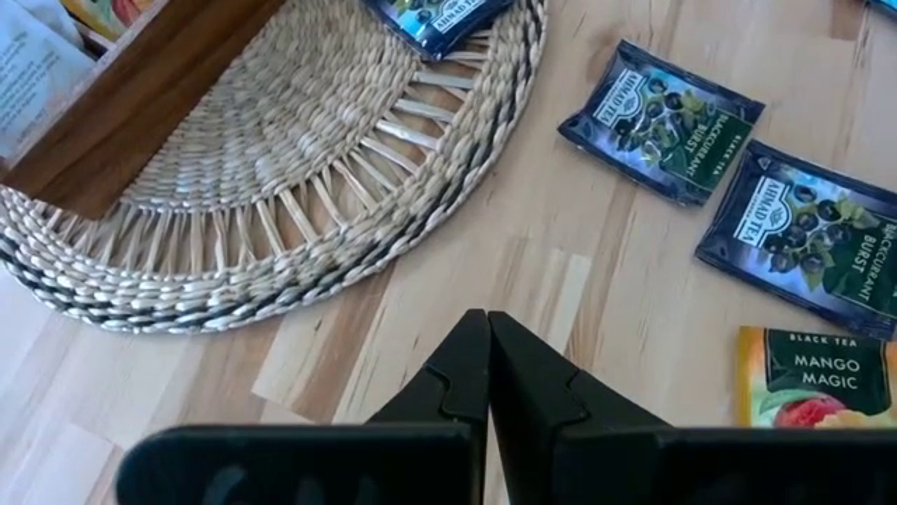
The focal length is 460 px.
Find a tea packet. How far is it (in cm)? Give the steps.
Location: (662, 101)
Opposite edges: (599, 85), (730, 160)
Span in pixels = √((730 − 599)² + (160 − 85)²) = 151 px
True span ≈ 7.0 cm
Distance from the camera = focal length × true span / span in pixels = 460 × 7.0 / 151 = 21.3 cm
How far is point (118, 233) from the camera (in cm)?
24.6
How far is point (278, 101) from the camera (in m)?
0.254
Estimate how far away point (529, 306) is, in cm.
20.2
